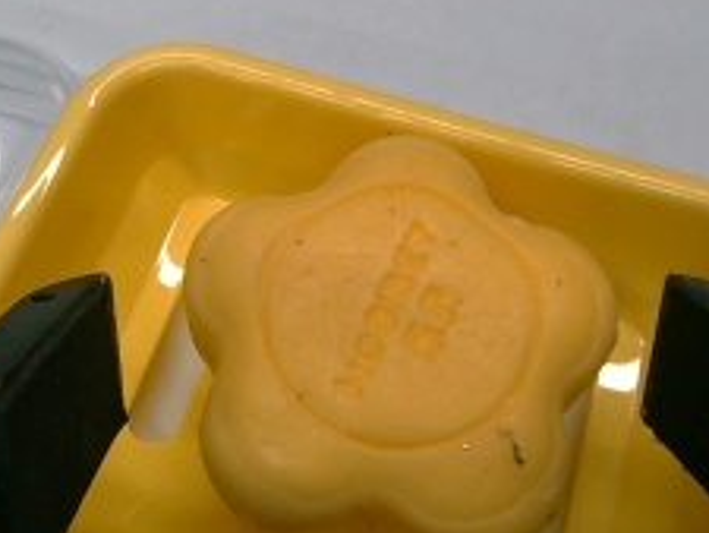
the flower-shaped yellow soap bar at column 398, row 348 est. width (inches): 2.3
camera proximity the flower-shaped yellow soap bar at column 398, row 348 vs the glossy yellow dish at column 130, row 99: flower-shaped yellow soap bar
